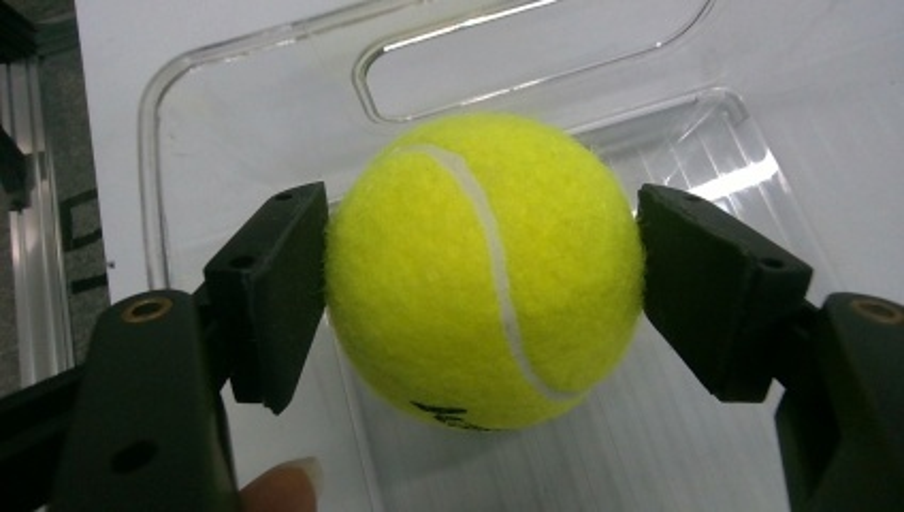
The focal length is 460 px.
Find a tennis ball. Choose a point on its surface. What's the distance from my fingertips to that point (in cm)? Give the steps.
Where the fingertips would meet: at (472, 236), depth ≈ 10.8 cm
Tennis ball: at (485, 254), depth ≈ 6.4 cm
Forward = object depth - fingertip depth = 6.4 - 10.8 = -4.4 cm
Right of the fingertips ≈ 0.0 cm
Down from the fingertips ≈ 0.4 cm
Distance = √(forward² + right² + down²) = √((-4.4)² + 0.0² + 0.4²) = 4.4 cm
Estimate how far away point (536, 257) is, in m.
0.065
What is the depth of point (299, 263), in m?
0.083
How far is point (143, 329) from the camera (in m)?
0.066
